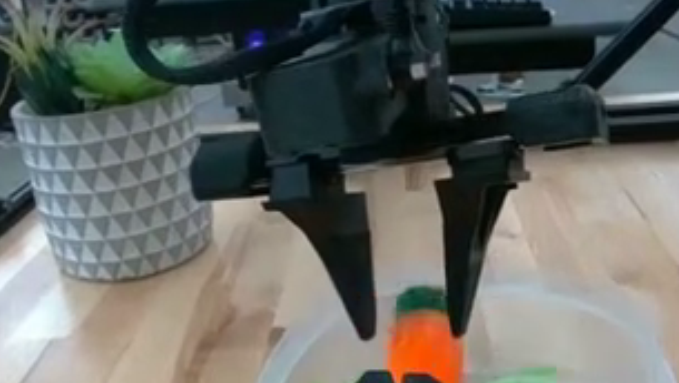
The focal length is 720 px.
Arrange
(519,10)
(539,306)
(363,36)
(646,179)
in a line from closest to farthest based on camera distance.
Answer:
1. (363,36)
2. (539,306)
3. (646,179)
4. (519,10)

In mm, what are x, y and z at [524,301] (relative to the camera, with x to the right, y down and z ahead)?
(111, 67, 431)

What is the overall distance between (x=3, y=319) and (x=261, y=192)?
0.270m

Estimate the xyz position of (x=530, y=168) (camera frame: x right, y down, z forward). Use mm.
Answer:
(183, -21, 698)

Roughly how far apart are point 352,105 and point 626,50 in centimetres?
57.7

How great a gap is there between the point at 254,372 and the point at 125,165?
0.690ft

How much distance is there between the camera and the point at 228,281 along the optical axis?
51.0cm

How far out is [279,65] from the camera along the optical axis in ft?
0.892

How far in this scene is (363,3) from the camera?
0.288m

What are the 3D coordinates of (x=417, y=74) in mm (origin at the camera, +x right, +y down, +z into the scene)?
(30, -44, 286)

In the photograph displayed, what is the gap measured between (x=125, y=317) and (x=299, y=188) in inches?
8.67

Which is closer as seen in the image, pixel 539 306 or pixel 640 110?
pixel 539 306

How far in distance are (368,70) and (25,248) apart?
0.459 m

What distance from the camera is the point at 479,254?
31.4 cm

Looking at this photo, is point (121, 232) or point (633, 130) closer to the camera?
point (121, 232)

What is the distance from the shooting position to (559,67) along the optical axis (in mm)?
984

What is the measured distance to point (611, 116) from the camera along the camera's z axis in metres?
0.783

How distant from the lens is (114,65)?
21.58 inches

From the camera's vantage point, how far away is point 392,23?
10.95 inches

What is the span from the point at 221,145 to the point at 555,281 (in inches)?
9.26

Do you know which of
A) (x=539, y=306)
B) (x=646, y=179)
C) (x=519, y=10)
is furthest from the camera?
(x=519, y=10)

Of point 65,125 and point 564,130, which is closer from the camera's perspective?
point 564,130

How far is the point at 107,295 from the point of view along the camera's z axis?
0.511 metres
